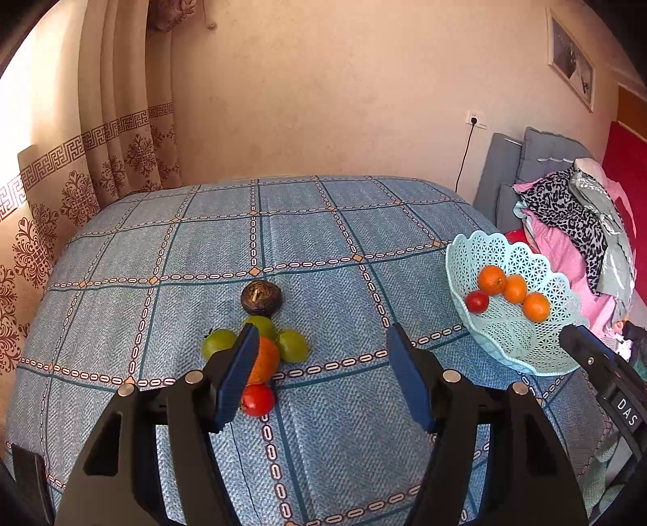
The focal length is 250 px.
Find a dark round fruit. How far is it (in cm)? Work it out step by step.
Pixel: (261, 298)
Opposite edges: (241, 294), (282, 301)
Size in the image = sqrt((282 - 241)^2 + (301 - 294)^2) = 42 px
True size ≈ 4.1 cm
Distance from the camera = focal length * true size / size in the image = 250 * 4.1 / 42 = 24.4 cm
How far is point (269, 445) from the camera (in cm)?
14.5
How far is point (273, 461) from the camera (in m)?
0.136
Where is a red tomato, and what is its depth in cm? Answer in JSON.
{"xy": [257, 402], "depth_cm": 15.6}
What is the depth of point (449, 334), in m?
0.228
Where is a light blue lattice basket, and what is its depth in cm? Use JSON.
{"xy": [524, 346], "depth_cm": 20.2}
